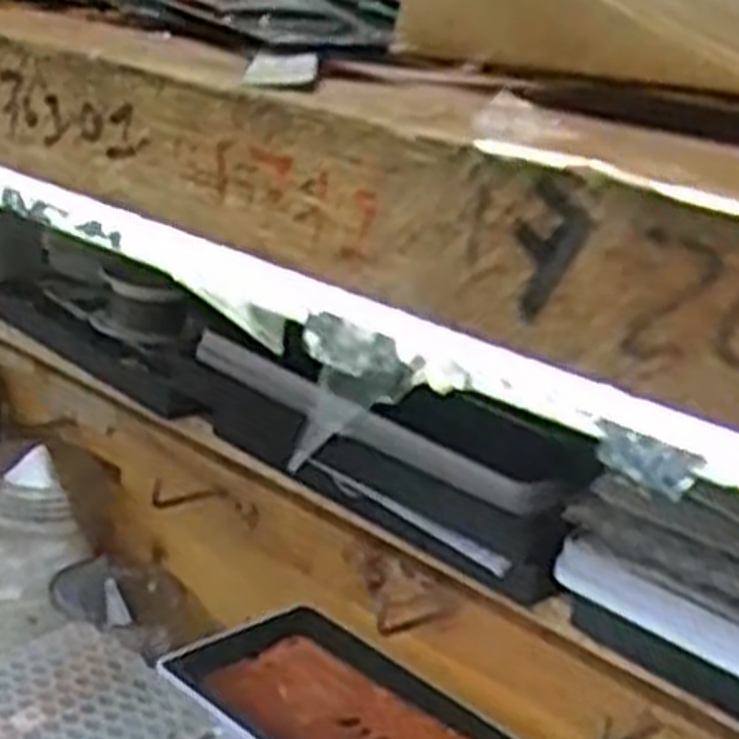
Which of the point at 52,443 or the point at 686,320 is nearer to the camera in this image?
the point at 686,320

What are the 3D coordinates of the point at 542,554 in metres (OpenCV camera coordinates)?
(0.059, 0.063, 0.435)

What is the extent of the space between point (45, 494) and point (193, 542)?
8.4 centimetres

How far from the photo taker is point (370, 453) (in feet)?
1.61

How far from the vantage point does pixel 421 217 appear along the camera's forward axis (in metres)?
0.12

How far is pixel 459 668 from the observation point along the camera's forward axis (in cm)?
55.5

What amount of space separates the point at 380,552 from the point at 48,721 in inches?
7.08

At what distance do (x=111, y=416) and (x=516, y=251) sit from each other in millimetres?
615

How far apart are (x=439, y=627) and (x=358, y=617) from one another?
46mm

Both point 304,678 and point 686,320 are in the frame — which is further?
point 304,678

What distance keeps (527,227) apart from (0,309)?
1.940 feet

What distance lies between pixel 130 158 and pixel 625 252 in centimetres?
6.5

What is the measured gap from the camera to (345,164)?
12.2 cm

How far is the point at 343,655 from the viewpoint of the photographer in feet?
1.93

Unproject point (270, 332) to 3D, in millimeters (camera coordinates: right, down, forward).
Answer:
(-41, -15, 512)

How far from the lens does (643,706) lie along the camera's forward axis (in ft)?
1.64

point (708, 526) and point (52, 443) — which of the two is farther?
point (52, 443)

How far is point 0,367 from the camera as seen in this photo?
760 mm

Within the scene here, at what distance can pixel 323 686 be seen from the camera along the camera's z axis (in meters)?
0.56

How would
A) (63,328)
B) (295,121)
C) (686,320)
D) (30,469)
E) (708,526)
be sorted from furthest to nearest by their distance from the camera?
(30,469)
(63,328)
(708,526)
(295,121)
(686,320)

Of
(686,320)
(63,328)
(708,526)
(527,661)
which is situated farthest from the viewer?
(63,328)

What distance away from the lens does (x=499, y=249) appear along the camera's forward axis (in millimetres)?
112

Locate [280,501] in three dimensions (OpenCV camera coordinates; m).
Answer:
(-0.045, 0.066, 0.627)
